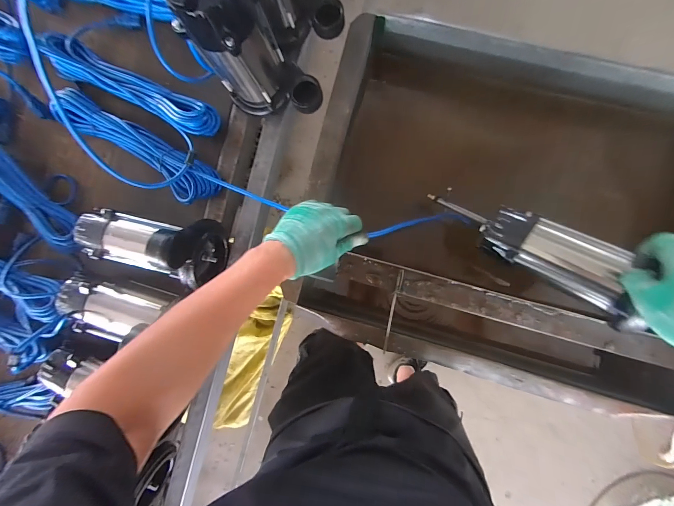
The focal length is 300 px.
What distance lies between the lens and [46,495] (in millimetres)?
194

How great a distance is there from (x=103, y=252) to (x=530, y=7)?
2.010 metres

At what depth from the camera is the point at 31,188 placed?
53.3 cm

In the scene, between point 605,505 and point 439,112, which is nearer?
point 439,112

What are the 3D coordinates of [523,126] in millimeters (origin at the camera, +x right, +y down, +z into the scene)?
(426, -287, 681)

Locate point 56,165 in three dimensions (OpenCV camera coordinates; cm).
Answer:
(-55.7, -17.4, 59.3)

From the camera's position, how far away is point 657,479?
1.133 m

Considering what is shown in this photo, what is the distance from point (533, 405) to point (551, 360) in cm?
71.7

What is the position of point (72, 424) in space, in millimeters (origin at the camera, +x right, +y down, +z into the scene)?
(-207, 134, 234)

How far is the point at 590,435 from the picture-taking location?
3.861 ft

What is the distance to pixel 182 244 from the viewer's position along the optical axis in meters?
0.432

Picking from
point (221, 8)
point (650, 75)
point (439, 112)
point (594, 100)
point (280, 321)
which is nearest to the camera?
point (221, 8)

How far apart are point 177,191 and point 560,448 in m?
1.643

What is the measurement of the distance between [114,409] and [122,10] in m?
0.682

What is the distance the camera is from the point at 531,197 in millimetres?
703

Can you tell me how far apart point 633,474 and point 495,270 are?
1202 mm

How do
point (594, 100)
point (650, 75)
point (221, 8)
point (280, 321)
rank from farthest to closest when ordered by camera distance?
point (280, 321) > point (594, 100) > point (650, 75) > point (221, 8)

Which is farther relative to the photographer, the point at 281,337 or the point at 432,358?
the point at 281,337

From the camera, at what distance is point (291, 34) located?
0.522 meters

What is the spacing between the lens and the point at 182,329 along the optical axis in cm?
29.7

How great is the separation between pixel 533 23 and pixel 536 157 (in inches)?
51.22

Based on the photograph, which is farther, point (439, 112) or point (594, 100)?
point (439, 112)

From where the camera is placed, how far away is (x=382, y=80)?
2.484ft
